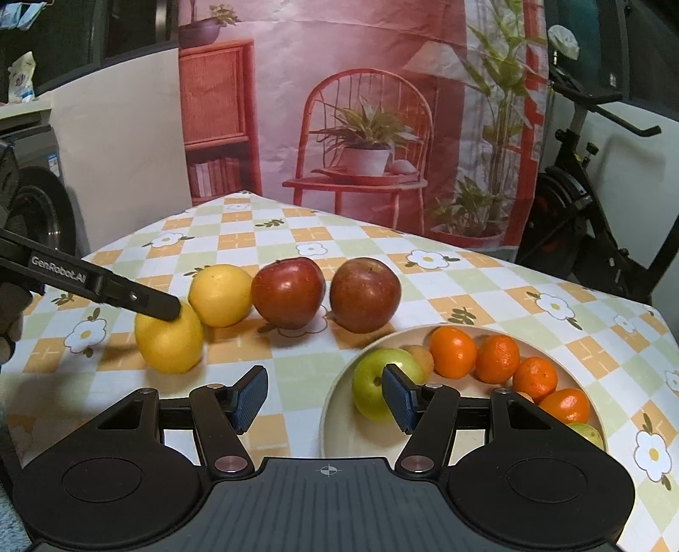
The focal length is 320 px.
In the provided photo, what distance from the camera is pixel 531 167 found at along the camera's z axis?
3.119 feet

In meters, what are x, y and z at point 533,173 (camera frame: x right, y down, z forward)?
(0.805, -0.476, 0.967)

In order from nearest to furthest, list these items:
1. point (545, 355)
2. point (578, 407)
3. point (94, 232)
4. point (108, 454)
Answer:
point (108, 454), point (578, 407), point (545, 355), point (94, 232)

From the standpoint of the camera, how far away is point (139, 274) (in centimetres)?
36.5

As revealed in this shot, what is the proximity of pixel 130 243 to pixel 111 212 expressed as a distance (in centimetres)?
87.3

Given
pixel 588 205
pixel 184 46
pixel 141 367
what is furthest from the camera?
pixel 588 205

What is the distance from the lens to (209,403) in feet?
0.270

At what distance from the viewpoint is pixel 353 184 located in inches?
36.08

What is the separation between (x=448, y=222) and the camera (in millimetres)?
1043

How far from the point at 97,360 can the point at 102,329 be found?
1.98 inches

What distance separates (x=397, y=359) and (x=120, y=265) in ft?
1.322

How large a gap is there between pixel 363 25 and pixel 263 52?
29.4 cm

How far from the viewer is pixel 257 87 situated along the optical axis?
70.0 cm

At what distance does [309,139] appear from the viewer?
2.678ft

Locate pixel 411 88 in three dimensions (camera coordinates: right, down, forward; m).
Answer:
(0.253, -0.614, 0.766)

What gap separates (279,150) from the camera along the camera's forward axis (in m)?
0.817

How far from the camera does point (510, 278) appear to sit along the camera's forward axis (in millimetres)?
366

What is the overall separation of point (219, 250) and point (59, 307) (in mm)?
240

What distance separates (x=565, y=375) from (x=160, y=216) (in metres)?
1.327

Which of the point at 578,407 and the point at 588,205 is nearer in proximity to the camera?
the point at 578,407

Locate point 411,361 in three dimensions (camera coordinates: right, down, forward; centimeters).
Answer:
(5.1, 3.9, 18.2)

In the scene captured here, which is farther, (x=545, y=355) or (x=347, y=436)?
(x=545, y=355)

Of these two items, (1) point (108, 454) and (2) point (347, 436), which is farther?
(2) point (347, 436)
